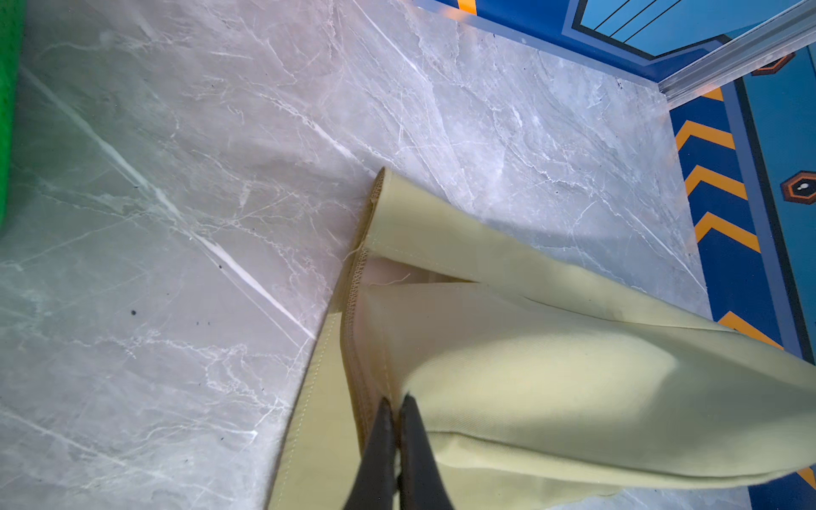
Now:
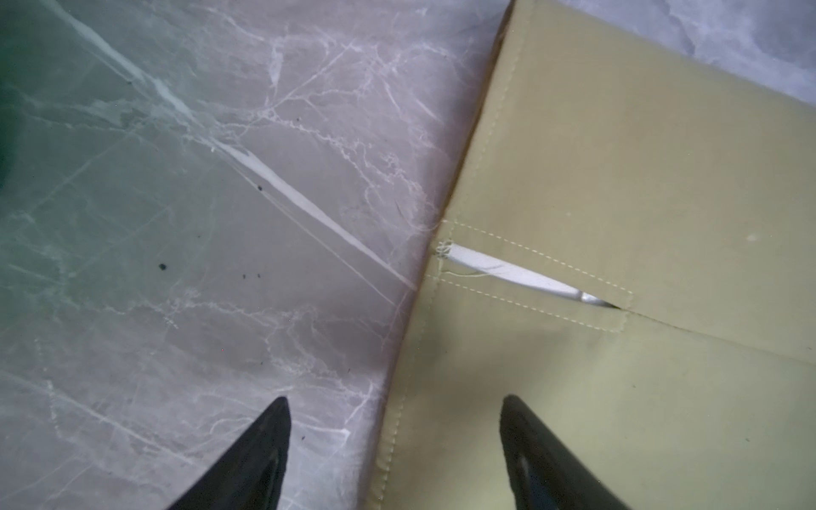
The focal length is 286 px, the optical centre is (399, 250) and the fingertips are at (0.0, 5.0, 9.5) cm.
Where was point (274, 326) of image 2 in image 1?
[214, 358]
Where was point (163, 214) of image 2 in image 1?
[142, 276]
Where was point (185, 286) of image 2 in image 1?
[149, 327]
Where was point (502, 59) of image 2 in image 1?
[376, 214]
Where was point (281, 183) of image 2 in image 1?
[235, 265]
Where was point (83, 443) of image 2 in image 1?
[19, 455]
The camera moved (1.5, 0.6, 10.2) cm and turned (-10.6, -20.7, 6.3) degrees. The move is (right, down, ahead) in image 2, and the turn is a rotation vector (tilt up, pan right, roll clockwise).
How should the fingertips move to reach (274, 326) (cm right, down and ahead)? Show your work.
In image 1: (214, 358)
Lens distortion: small
Corrected for the turn = (214, 358) rotated by (10.6, 20.7, -6.3) degrees = (350, 301)
Shift in x = 350 - 274 = 76 px
Pixels from centre = 350 - 399 = -49 px
Depth = (focal length × move right - pixels from centre × move ahead) / shift = (286 × 1.5 - (-49) × 10.2) / 76 = (429 - (-499.8)) / 76 = 928.8 / 76 = 12.2 cm
Right of the camera ≈ -5.3 cm
Down from the camera ≈ 3.0 cm
Offset = (right, down, depth) - fingertips = (-5.3, 3.0, 12.2) - (0.0, 5.0, 9.5) = (-5.3, -2.0, 2.7) cm
Would the fingertips close on that exact spot? no
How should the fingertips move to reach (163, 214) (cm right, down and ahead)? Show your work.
In image 1: (142, 276)
Lens distortion: small
Corrected for the turn = (142, 276) rotated by (10.6, 20.7, -6.3) degrees = (289, 240)
Shift in x = 289 - 163 = 126 px
Pixels from centre = 289 - 399 = -110 px
Depth = (focal length × move right - pixels from centre × move ahead) / shift = (286 × 1.5 - (-110) × 10.2) / 126 = (429 - (-1122)) / 126 = 1551 / 126 = 12.3 cm
Right of the camera = (x - centre x) × depth / focal length = (163 - 399) × 12.3 / 286 = -10.1 cm
Down from the camera = (y - centre y) × depth / focal length = (214 - 250) × 12.3 / 286 = -1.5 cm
Offset = (right, down, depth) - fingertips = (-10.1, -1.5, 12.3) - (0.0, 5.0, 9.5) = (-10.1, -6.5, 2.8) cm
Would the fingertips close on that exact spot? no
